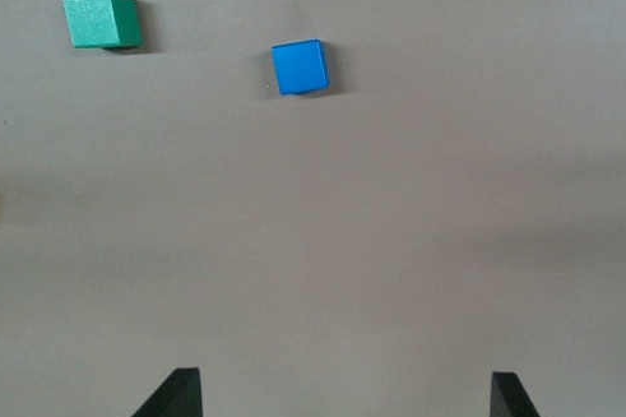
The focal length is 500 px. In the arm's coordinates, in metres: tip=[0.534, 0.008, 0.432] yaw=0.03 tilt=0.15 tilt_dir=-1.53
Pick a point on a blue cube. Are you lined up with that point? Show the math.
Blue cube: pixel (300, 64)
Where the gripper would land: (370, 157)
Error right in the picture ≈ -0.069 m
Error up in the picture ≈ 0.107 m
Picture right, in the arm's axes = (cos(yaw), sin(yaw)) = (cos(0.03), sin(0.03)) = (1.000, 0.030)
Picture up, in the arm's axes = (-sin(yaw), cos(yaw)) = (-0.030, 1.000)
Move = error right × picture right + error up × picture up = -0.069 × (1.000, 0.030) + 0.107 × (-0.030, 1.000) = (-0.072, 0.105) m
New position = tip + move = (0.534, 0.008) + (-0.072, 0.105) = (0.462, 0.113) m
Length of the move = √((-0.072)² + 0.105²) = 0.127 m
Lined up (within 0.02 m)? 0.127 ≥ 0.02, so no
